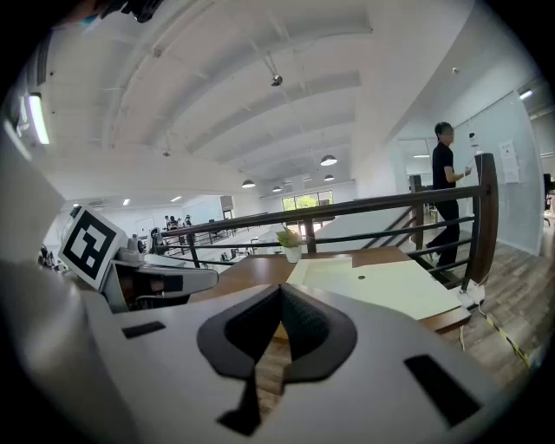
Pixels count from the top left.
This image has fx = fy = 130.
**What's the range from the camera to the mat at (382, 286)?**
It's 0.35 m away.

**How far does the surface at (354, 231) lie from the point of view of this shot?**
It's 2.07 m away.

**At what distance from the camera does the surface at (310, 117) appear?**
Close to 3.16 m.

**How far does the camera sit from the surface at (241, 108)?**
2.62 m, roughly.

